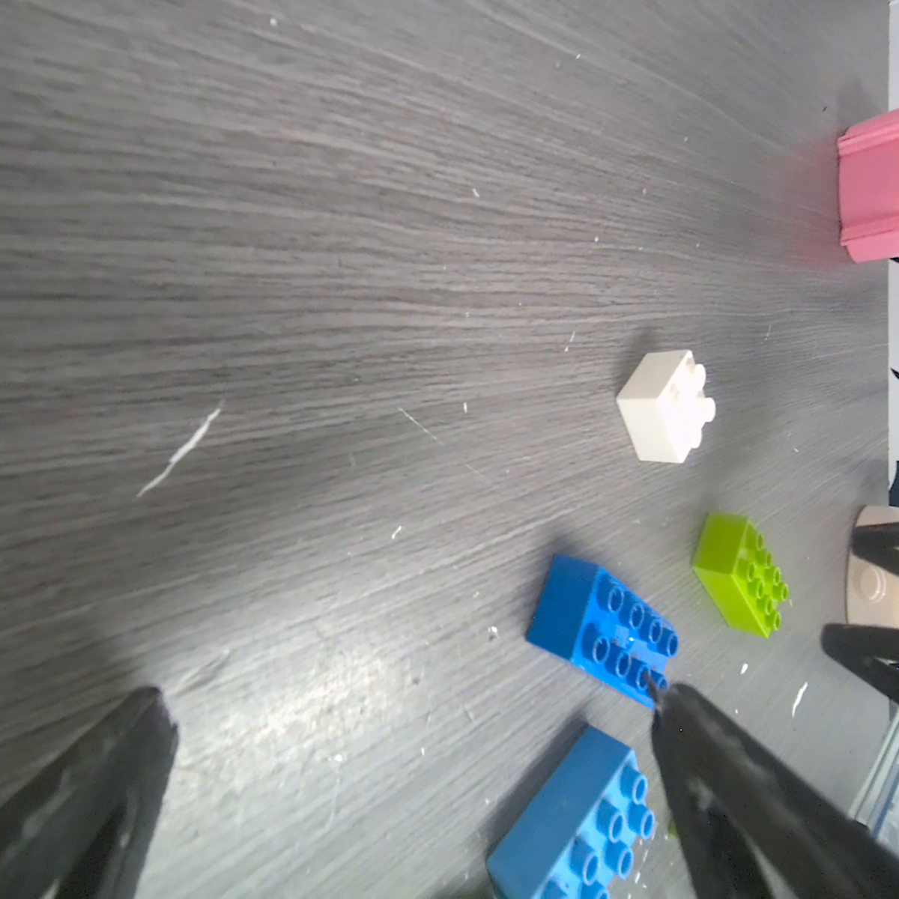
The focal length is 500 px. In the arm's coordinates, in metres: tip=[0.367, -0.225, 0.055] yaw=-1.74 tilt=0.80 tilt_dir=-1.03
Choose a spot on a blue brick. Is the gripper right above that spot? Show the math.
Blue brick: at (596, 625)
Where the gripper would land: (312, 653)
Error right in the image ≈ 0.092 m
Error up in the image ≈ -0.008 m (as if seen from straight overhead; perspective puts the point's pixel above the landing spot)
Image right, in the arm's axes = (cos(yaw), sin(yaw)) = (cos(-1.74), sin(-1.74)) = (-0.168, -0.986)
Image up, in the arm's axes = (-sin(yaw), cos(yaw)) = (0.986, -0.168)
Move = error right · image right + error up · image up = 0.092 · (-0.168, -0.986) + (-0.008) · (0.986, -0.168) = (-0.023, -0.089) m
Target = tip + move = (0.367, -0.225) + (-0.023, -0.089) = (0.344, -0.314) m
Length of the move = √((-0.023)² + (-0.089)²) = 0.092 m
Lined up (within 0.02 m)? 0.092 ≥ 0.02, so no
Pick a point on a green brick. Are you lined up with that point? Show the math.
Green brick: at (742, 578)
Where the gripper would land: (312, 653)
Error right in the image ≈ 0.212 m
Error up in the image ≈ -0.012 m (as if seen from straight overhead; perspective puts the point's pixel above the landing spot)
Image right, in the arm's axes = (cos(yaw), sin(yaw)) = (cos(-1.74), sin(-1.74)) = (-0.168, -0.986)
Image up, in the arm's axes = (-sin(yaw), cos(yaw)) = (0.986, -0.168)
Move = error right · image right + error up · image up = 0.212 · (-0.168, -0.986) + (-0.012) · (0.986, -0.168) = (-0.047, -0.207) m
Target = tip + move = (0.367, -0.225) + (-0.047, -0.207) = (0.320, -0.432) m
Length of the move = √((-0.047)² + (-0.207)²) = 0.212 m
Lined up (within 0.02 m)? 0.212 ≥ 0.02, so no
